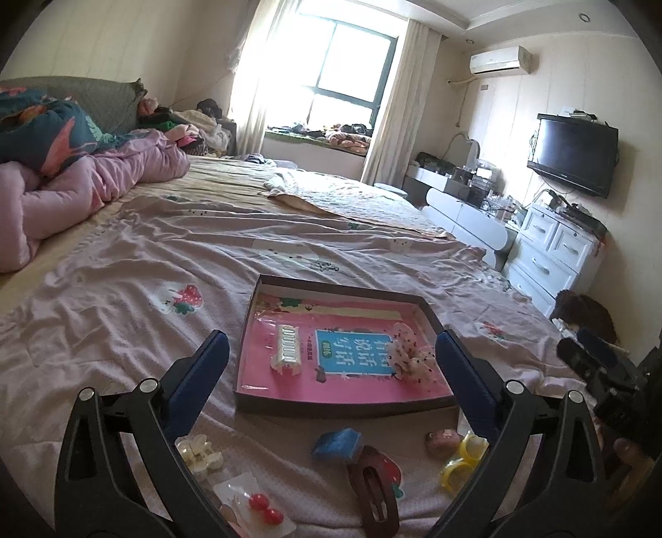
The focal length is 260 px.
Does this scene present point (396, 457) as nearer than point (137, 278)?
Yes

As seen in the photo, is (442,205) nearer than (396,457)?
No

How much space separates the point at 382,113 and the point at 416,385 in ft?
9.575

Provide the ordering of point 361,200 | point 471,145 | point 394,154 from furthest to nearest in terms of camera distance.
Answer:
1. point 394,154
2. point 471,145
3. point 361,200

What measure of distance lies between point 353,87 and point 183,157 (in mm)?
2743

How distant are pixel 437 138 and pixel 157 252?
10.448 feet

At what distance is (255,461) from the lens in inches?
6.78

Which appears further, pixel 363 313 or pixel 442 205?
pixel 442 205

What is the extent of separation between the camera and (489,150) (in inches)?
77.84

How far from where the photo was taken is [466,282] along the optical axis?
2.104 ft

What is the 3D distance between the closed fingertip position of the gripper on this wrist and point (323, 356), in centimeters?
21.2

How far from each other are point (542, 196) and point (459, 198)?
2.726ft

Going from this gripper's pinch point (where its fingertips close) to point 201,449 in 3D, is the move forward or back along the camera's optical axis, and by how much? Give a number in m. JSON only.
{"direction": "forward", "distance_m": 0.023}

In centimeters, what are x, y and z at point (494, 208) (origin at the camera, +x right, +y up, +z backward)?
(136.9, 46.2, -177.5)

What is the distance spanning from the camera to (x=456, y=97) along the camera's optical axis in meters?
2.393

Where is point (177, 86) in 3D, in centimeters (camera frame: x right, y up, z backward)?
(-175.2, 203.2, -198.9)

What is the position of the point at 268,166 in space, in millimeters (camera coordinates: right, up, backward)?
(-429, 677, -1654)

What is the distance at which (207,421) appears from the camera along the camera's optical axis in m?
0.191

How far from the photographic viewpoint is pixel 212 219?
23.51 inches

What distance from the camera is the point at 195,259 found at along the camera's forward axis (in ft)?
1.460

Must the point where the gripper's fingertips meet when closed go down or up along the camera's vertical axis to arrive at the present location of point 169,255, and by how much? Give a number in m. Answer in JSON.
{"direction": "up", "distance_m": 0.051}

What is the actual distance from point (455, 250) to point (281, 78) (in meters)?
2.941

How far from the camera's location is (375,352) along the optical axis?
13.84 inches

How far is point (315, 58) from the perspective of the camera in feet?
8.057

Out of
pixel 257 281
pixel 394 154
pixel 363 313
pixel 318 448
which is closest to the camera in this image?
pixel 318 448

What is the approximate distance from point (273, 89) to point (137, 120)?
57.05 inches

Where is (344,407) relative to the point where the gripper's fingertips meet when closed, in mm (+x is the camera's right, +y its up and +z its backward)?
(14, -112, -100)
